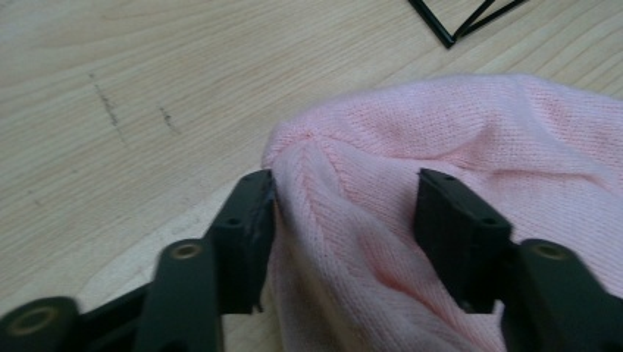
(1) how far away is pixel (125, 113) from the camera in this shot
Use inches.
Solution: 5.7 in, roughly.
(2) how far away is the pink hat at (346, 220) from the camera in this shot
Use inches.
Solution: 3.2 in, roughly.
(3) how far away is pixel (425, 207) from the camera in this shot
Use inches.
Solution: 3.5 in, roughly.
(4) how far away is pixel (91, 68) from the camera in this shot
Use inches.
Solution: 5.9 in, roughly.
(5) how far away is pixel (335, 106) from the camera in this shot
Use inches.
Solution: 4.0 in, roughly.
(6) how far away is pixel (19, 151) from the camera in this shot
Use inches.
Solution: 5.5 in, roughly.
